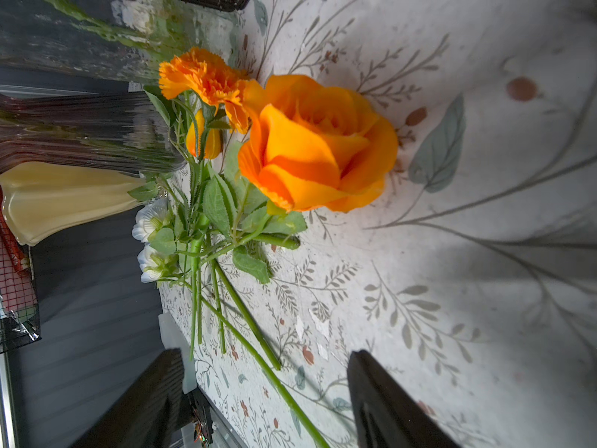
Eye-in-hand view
Q: Relative to the camera, is point <88, 59> farther off than point <447, 90>? Answer yes or no.
A: yes
Q: Based on this photo, what's the distance between point <88, 59> and point <514, 246>? Report lengths in inches. Number only.
A: 10.2
Q: What is the depth value of point <485, 289>? Report lengths in inches. Number only.
A: 4.0
Q: What's the length of the vector from point <243, 416> to point <485, 289>? Report lengths in inches. Number only.
A: 12.8
Q: what is distance between point <447, 90> and point <299, 379>
Report lengths in inches. Number only.
A: 7.9
Q: What's the camera's distance to point <343, 301>? Report lengths in inches. Number only.
A: 6.2
Q: Work out how far point <514, 246> is from the camera's viewpoint. Report lengths in inches. Number only.
A: 3.7
